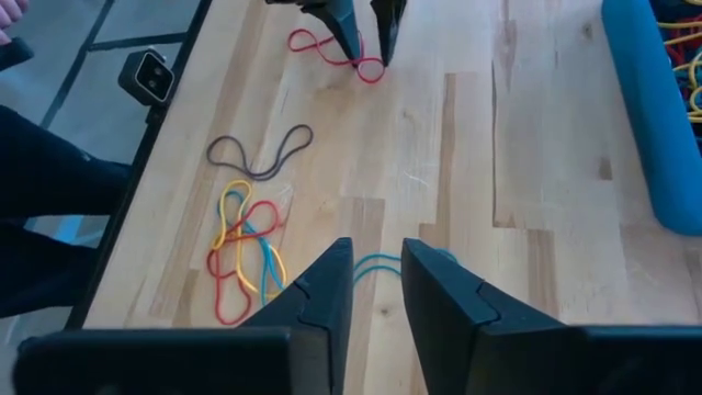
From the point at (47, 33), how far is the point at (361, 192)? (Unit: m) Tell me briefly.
Straight line: 2.882 meters.
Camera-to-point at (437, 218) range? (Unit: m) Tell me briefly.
Close to 0.295 meters.
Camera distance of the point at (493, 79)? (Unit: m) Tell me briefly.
0.334 meters from the camera.
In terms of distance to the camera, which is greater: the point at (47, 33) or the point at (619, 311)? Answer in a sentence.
The point at (47, 33) sits farther back.
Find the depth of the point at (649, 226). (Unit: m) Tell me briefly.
Roughly 0.254 meters from the viewpoint.
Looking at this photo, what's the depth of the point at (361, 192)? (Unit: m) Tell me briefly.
About 0.320 meters.
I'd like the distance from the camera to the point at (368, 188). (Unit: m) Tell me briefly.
Roughly 0.321 meters from the viewpoint.
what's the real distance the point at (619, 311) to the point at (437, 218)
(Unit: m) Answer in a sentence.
I'd say 0.137 meters.
